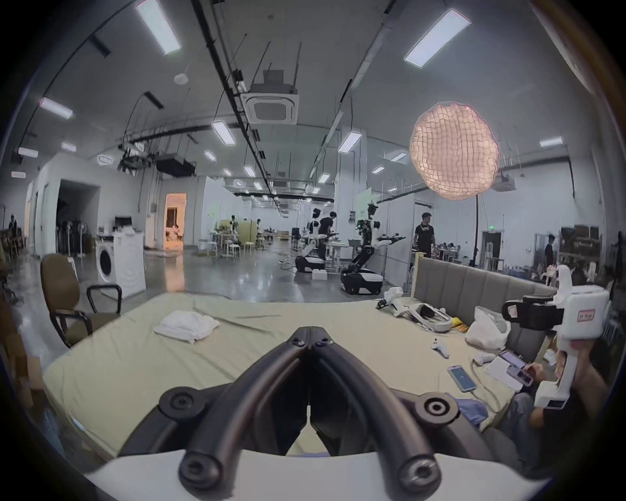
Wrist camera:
From where this photo was taken, how far away is point (394, 278)? Roughly is fine. Answer: 345 centimetres
What's the depth to point (322, 178)? Roughly is fine. Answer: 760 centimetres
From the camera, how far is point (394, 226)? Roughly is fine. Answer: 347 centimetres
ok so point (304, 264) and point (379, 139), which one is further away from the camera in this shot Answer: Point (379, 139)
